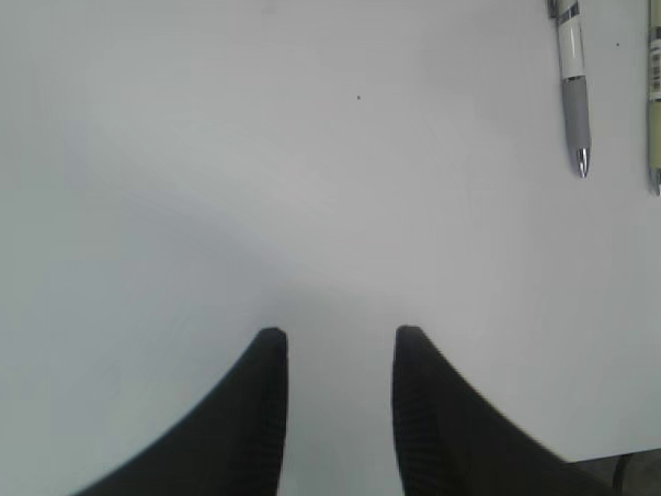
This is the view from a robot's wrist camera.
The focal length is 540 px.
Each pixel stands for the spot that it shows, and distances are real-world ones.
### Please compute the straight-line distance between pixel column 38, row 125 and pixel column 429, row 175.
The distance is about 198 millimetres.

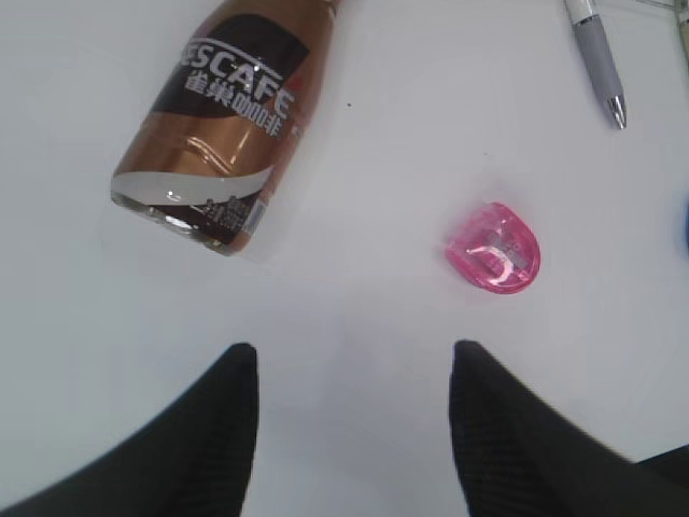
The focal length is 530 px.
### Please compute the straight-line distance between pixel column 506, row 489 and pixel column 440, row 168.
The distance is about 193 millimetres.

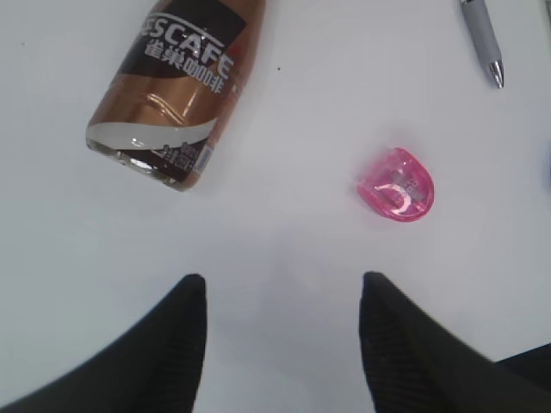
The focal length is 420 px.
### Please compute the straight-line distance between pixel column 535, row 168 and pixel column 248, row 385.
The distance is about 225 millimetres.

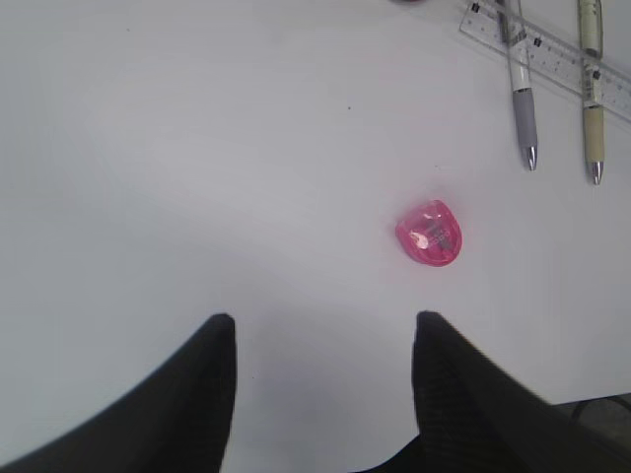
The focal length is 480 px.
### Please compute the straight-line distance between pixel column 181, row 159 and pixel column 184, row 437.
The distance is about 241 millimetres.

